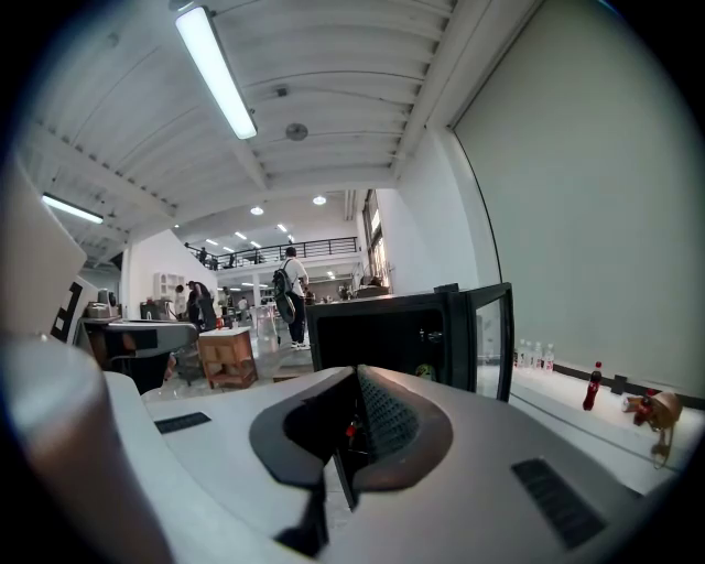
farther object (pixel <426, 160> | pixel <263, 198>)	pixel <263, 198>
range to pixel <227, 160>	1.54 m
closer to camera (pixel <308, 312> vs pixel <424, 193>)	pixel <308, 312>
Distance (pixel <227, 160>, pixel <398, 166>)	2.35 m
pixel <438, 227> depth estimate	1.56 m
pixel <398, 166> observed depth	2.15 m
